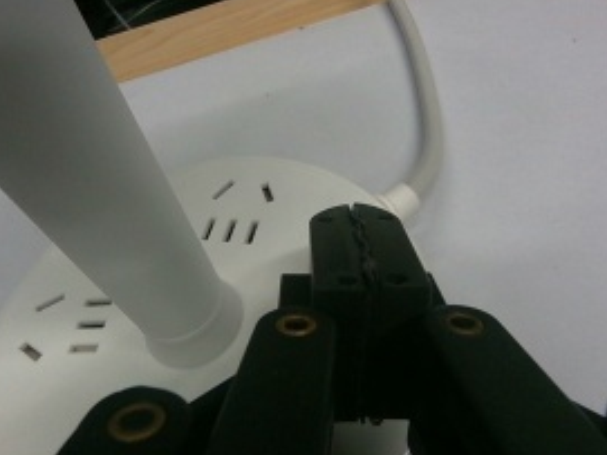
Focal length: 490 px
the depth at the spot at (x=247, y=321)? ~0.101 m
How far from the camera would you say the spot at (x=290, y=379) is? ~0.061 m
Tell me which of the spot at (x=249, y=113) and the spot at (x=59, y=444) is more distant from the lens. the spot at (x=249, y=113)
